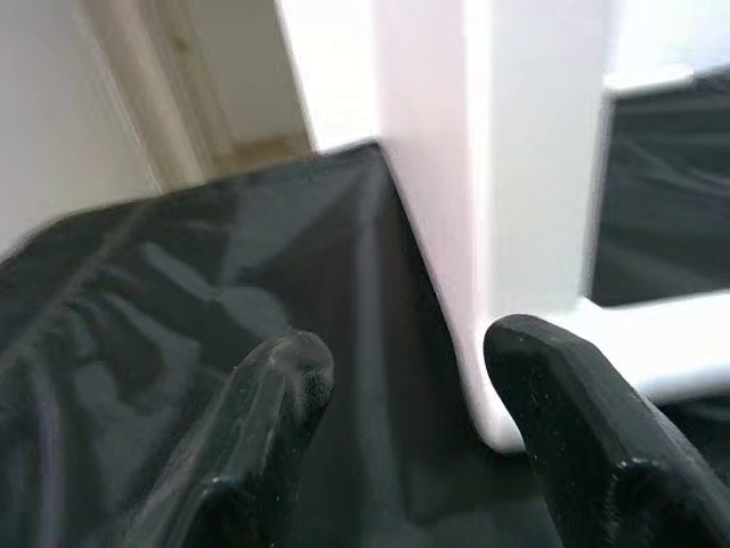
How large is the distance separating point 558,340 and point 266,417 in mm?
50

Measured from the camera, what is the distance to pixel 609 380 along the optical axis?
7.0 cm

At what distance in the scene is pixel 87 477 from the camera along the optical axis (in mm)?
226

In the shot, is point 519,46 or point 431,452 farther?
point 431,452

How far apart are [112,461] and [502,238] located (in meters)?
0.22

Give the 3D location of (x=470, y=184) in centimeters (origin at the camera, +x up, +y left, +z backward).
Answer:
(2.8, -3.2, -14.8)

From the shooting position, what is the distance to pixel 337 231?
0.41m

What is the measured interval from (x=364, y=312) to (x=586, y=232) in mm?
168

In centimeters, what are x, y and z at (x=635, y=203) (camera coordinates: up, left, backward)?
(5.5, -21.1, -36.4)

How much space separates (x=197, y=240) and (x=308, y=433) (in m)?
0.40

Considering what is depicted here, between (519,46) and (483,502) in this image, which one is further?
(483,502)

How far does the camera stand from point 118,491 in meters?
0.22

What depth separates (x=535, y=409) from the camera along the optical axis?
83mm

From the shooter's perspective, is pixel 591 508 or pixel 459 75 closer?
pixel 591 508

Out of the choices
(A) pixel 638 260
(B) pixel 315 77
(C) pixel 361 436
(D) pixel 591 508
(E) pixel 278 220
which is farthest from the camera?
(B) pixel 315 77

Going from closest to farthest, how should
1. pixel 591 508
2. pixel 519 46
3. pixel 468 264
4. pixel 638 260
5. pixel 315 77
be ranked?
pixel 591 508
pixel 519 46
pixel 468 264
pixel 638 260
pixel 315 77

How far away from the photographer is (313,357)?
91 millimetres

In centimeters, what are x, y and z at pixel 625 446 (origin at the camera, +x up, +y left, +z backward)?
(-2.3, -3.4, -6.0)

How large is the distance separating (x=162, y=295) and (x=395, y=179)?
23.9 centimetres

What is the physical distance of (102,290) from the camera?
398mm

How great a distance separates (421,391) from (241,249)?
243 millimetres

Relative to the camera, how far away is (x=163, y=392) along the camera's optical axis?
0.27 meters

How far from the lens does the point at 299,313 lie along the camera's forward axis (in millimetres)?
311
